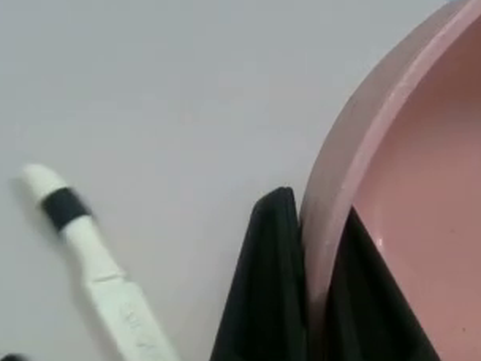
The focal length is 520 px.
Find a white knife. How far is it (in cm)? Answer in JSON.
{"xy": [147, 352], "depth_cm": 28.7}
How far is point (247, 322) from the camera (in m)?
0.09
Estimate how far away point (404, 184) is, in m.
0.14
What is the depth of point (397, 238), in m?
0.15
